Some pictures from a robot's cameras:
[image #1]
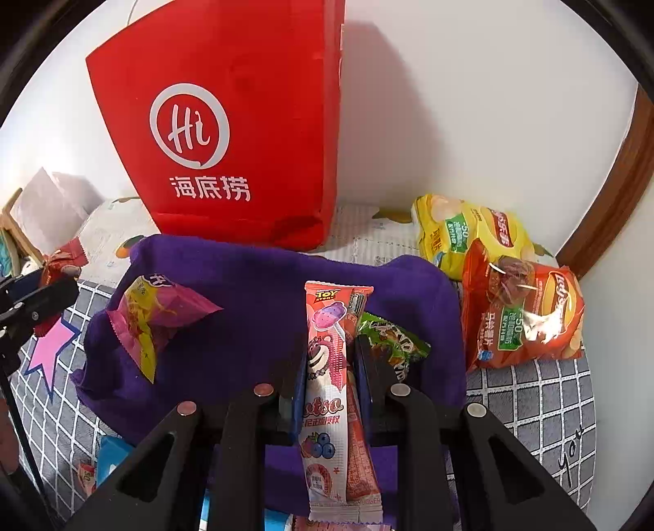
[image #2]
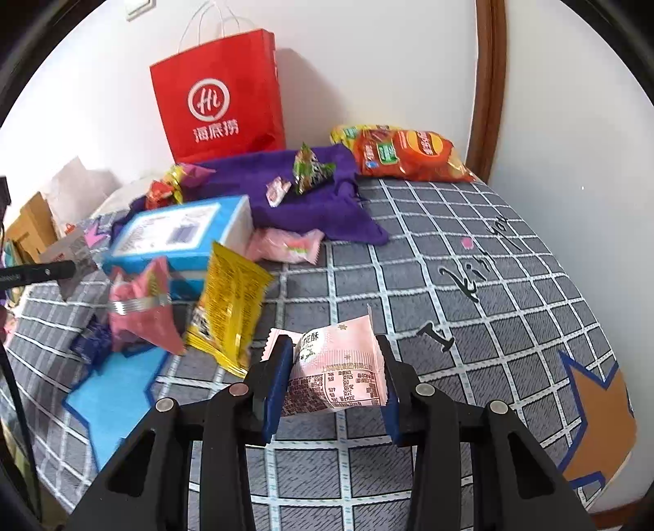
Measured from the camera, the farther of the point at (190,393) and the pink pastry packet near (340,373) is the point at (190,393).
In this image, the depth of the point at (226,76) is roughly 29.5 cm.
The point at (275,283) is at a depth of 22.2 cm.
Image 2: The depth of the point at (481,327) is 17.5 cm.
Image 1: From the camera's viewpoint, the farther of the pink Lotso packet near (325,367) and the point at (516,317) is the point at (516,317).
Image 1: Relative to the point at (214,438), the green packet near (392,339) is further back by 11.1 cm.
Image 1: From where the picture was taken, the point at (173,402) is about 16.9 cm away.
